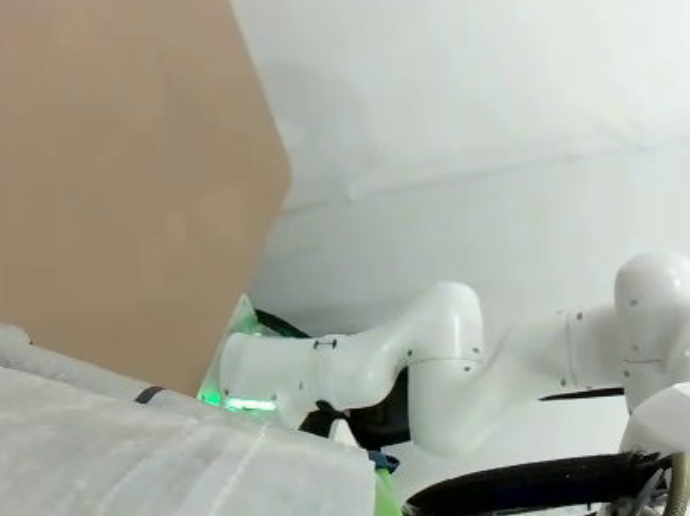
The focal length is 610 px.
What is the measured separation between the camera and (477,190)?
44.14 inches

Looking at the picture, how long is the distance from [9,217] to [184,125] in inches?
11.02

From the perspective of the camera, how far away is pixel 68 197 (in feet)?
1.491

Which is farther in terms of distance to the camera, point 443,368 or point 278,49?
point 278,49

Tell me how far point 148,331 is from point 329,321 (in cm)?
84.7

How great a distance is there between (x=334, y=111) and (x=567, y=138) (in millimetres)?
418

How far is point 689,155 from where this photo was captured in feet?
3.197

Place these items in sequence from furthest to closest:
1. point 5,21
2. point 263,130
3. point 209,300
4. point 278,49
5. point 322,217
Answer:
point 322,217
point 278,49
point 263,130
point 209,300
point 5,21

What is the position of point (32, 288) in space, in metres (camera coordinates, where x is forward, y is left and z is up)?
(0.407, 0.228, -0.020)

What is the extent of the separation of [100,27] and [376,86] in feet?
1.940

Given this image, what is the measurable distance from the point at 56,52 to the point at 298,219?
809 mm

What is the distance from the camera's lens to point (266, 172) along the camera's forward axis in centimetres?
82.9

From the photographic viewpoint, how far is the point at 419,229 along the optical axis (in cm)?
118.9

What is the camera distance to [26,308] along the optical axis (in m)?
0.398

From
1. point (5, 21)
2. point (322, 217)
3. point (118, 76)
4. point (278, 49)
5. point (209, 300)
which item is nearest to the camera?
point (5, 21)

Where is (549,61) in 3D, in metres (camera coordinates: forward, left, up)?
(0.936, -0.341, 0.323)

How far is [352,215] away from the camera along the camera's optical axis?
3.971ft

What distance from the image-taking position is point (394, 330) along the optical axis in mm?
705

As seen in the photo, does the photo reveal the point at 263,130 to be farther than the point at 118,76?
Yes

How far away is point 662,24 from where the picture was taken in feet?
2.774

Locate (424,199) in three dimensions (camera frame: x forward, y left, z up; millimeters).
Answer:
(1155, -153, 112)

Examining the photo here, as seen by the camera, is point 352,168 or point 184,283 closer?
point 184,283

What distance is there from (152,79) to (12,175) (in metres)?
0.228
